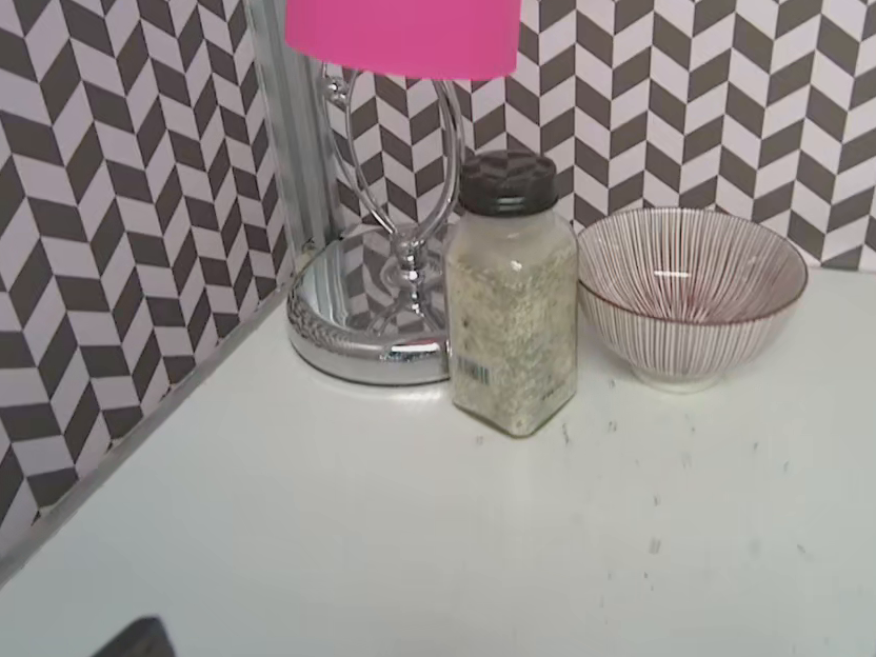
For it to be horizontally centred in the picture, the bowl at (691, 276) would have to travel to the left.
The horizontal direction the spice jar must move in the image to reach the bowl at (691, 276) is right.
